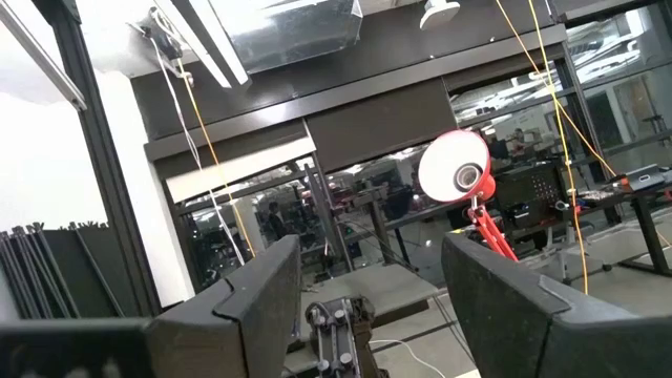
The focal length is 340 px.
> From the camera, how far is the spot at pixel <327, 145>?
approx. 12.2 feet
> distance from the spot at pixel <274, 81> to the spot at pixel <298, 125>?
approx. 1.7 feet
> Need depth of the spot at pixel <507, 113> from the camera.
approx. 12.6 feet
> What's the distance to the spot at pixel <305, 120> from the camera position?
approx. 12.2 feet
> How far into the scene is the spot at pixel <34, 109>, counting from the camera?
approx. 8.9 feet
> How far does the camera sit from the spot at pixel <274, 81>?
approx. 11.9 feet
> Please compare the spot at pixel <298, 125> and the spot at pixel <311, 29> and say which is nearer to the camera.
the spot at pixel <311, 29>
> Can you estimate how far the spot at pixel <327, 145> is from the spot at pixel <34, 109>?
approx. 8.4 feet
